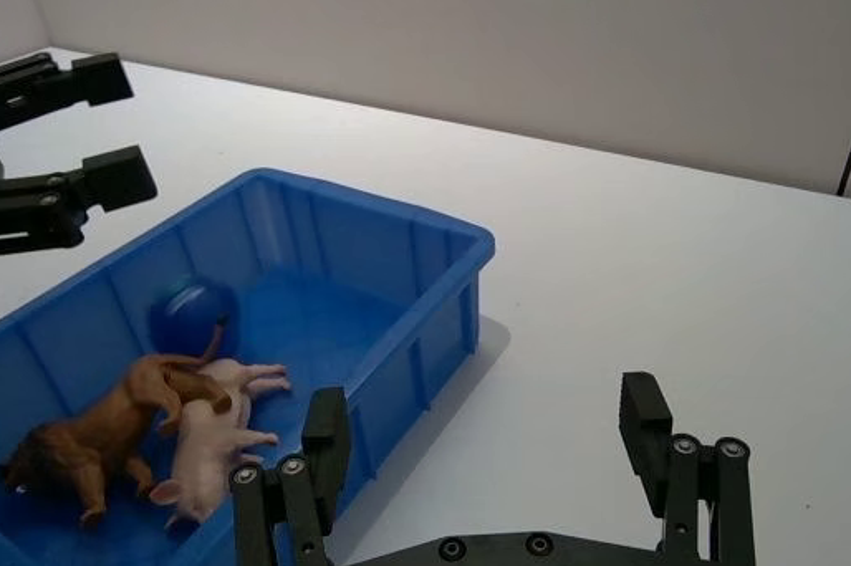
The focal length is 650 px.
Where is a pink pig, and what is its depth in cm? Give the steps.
Location: (212, 439)
Endpoints: (194, 519), (252, 366)
Span in pixels = √((252 - 194)² + (519 - 366)²) = 164 px
True span ≈ 7.7 cm
Distance from the camera = focal length · true span / span in pixels = 650 · 7.7 / 164 = 30.5 cm
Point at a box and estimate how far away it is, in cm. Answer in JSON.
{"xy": [356, 285], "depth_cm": 41.0}
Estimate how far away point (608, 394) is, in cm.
34.1
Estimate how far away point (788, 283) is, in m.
0.41
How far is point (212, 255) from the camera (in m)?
0.39
